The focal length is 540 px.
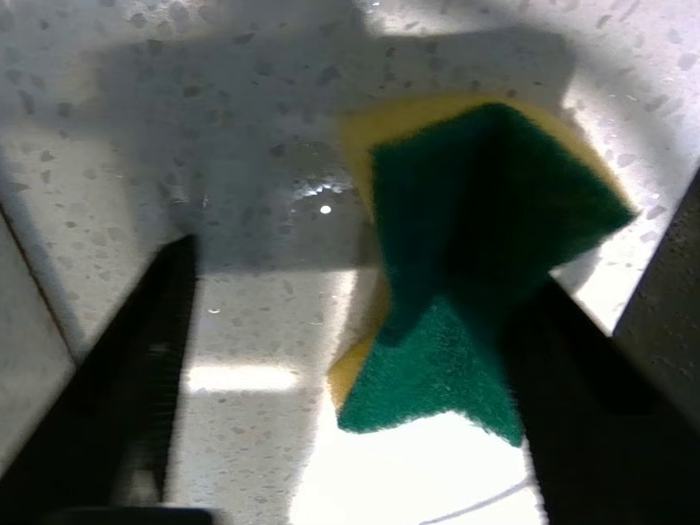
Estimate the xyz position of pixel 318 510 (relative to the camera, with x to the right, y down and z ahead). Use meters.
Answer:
(-0.012, 0.091, 0.194)

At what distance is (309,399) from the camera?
153mm

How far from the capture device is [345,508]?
0.641ft

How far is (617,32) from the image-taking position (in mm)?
97

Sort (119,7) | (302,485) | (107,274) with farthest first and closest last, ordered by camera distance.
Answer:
(302,485) > (107,274) > (119,7)

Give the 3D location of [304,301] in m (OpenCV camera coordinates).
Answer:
(-0.011, 0.009, 0.128)

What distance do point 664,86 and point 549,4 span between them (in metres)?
0.029

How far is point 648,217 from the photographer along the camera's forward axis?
4.88 inches

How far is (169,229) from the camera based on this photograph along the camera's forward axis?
0.356ft

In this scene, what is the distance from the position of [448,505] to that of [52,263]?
16.6cm

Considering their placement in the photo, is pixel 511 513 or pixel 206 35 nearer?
pixel 206 35

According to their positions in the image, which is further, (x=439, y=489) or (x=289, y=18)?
(x=439, y=489)

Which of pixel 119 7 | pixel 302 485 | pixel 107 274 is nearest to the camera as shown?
pixel 119 7

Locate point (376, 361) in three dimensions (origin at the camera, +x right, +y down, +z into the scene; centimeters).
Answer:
(0.6, 2.4, 12.8)

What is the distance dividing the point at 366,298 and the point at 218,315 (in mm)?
36

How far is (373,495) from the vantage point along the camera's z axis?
7.55 inches

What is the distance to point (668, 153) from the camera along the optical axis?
0.114 meters

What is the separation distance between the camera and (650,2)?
0.094 metres

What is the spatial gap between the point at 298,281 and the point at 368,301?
1.8 centimetres

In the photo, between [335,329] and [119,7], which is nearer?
[119,7]

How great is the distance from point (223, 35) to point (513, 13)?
49mm

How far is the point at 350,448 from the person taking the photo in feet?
0.556

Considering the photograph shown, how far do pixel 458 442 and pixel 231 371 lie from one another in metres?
0.078
